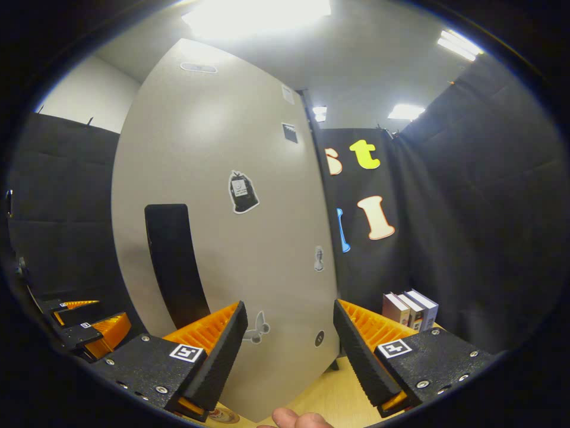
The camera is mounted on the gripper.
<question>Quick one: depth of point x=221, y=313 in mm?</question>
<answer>About 115 mm</answer>
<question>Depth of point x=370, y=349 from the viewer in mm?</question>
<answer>About 66 mm</answer>
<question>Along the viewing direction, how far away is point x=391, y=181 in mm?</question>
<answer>About 1078 mm</answer>
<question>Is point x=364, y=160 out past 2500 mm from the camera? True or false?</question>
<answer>False</answer>
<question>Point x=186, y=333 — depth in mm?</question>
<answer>About 81 mm</answer>
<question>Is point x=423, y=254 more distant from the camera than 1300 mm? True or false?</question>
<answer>False</answer>
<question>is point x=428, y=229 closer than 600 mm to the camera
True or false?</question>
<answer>False</answer>
